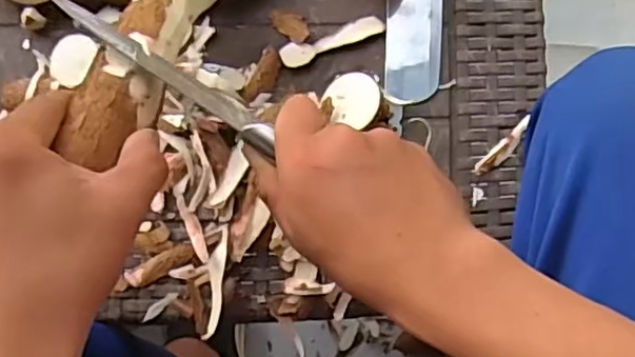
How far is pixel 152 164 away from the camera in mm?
297

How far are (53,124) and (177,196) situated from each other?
0.456 feet

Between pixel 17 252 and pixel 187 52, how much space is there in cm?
22.7

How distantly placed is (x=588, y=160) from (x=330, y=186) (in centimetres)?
13.6

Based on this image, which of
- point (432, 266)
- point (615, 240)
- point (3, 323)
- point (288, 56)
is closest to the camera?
point (3, 323)

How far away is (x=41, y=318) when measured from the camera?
0.804ft

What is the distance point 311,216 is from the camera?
0.970ft

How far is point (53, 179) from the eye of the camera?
10.23 inches

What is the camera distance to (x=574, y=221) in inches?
12.77

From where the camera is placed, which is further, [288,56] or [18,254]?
[288,56]

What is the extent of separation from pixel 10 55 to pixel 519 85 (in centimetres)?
33.6

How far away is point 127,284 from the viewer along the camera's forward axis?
0.417m

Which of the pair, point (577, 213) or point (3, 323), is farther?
point (577, 213)

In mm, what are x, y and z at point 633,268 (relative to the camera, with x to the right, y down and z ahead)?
(152, 43, 303)

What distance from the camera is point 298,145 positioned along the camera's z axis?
0.303 m

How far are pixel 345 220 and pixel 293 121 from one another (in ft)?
0.191

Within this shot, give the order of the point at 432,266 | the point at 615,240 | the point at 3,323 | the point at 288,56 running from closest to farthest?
the point at 3,323 → the point at 432,266 → the point at 615,240 → the point at 288,56

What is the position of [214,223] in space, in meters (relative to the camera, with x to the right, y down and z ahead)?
(-0.064, 0.029, 0.426)

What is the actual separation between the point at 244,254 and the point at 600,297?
0.212 m

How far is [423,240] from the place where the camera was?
0.276 metres

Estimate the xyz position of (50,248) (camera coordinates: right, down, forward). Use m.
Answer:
(-0.097, 0.026, 0.249)

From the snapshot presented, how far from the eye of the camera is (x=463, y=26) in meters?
0.445

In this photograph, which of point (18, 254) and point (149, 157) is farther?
point (149, 157)
